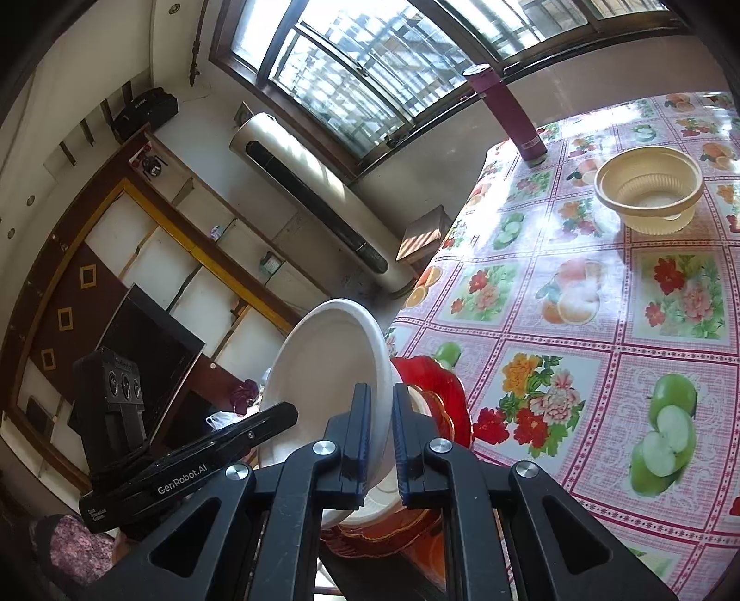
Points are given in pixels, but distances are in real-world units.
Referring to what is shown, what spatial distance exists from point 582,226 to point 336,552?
1.393ft

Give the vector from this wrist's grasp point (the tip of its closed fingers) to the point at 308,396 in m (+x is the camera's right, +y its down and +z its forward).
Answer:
(-0.050, 0.019, 0.065)

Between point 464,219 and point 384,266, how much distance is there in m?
1.573

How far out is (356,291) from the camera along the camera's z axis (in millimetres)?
2278

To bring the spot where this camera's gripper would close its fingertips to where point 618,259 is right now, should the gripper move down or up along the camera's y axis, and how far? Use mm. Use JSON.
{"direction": "up", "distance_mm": 96}

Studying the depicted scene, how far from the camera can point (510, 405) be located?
21.8 cm

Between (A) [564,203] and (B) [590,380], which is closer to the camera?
(B) [590,380]

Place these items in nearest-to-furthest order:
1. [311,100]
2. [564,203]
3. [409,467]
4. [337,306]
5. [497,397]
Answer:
[409,467], [337,306], [497,397], [564,203], [311,100]

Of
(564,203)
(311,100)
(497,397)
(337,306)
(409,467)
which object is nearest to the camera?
(409,467)

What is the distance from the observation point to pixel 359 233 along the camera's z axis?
1.889 metres

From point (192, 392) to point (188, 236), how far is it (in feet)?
3.540

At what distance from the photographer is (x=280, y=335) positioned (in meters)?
2.044

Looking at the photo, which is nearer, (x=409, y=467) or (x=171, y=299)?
(x=409, y=467)

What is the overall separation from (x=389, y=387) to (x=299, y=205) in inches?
80.80

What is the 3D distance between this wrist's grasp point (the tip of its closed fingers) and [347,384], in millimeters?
60

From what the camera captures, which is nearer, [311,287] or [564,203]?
[564,203]

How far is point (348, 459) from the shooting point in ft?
0.249

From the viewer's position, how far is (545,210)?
1.108 ft

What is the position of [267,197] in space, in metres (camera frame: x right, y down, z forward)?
(-0.799, -0.880, 1.829)

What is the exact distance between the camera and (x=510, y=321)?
277mm

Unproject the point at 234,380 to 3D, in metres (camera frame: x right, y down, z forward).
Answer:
(-1.032, 0.449, 1.837)

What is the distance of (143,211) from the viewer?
4.603ft

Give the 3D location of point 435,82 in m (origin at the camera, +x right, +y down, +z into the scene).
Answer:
(0.311, -1.259, 1.111)

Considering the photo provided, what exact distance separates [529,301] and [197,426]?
7.027ft

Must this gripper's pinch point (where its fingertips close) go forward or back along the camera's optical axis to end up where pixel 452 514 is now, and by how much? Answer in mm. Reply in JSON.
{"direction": "back", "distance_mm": 75}

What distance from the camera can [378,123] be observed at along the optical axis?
5.038 feet

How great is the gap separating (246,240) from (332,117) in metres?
1.085
